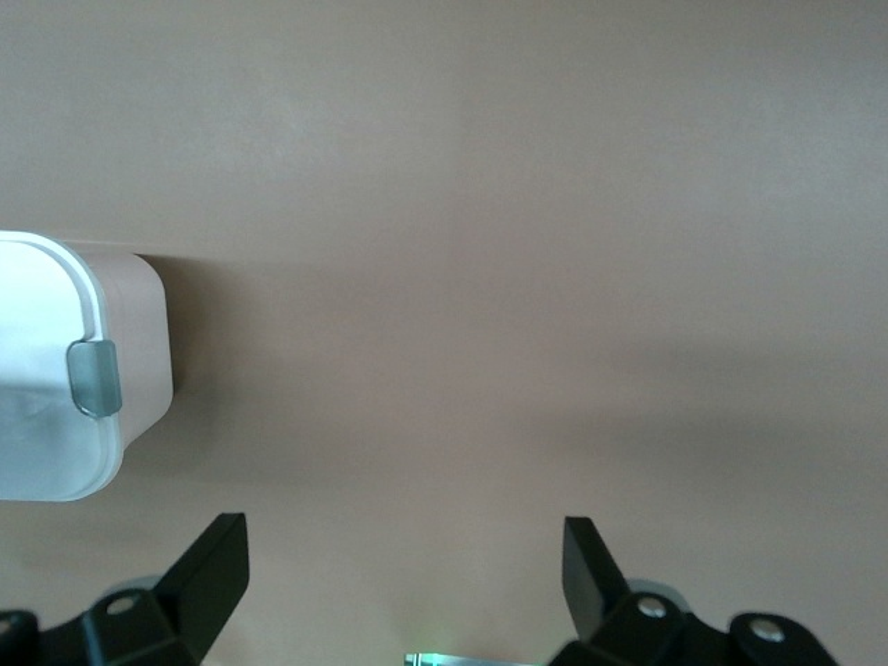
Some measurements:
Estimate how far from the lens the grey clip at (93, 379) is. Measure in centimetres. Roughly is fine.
Estimated at 44 centimetres.
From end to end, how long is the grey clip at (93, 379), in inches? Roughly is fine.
3 inches end to end.
